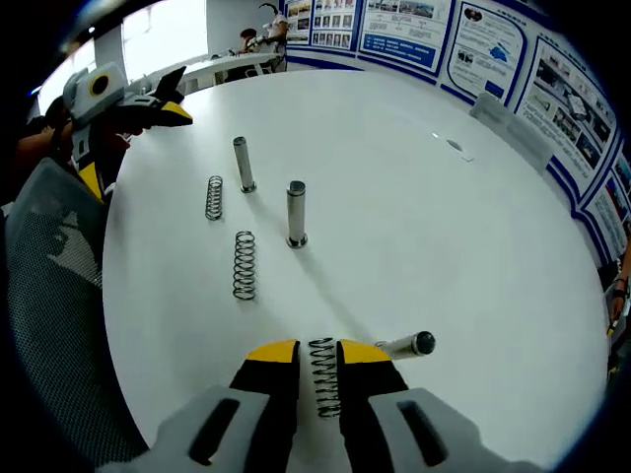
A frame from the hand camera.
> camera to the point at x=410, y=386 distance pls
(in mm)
Roughly 109 mm
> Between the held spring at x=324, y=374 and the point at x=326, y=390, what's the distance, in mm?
Roughly 11 mm
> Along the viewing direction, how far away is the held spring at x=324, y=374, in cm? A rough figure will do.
Roughly 11 cm
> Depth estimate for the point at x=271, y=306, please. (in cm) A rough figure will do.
Roughly 14 cm
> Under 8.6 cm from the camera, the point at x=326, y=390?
No
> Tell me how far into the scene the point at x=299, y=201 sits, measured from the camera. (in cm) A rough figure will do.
Roughly 12 cm
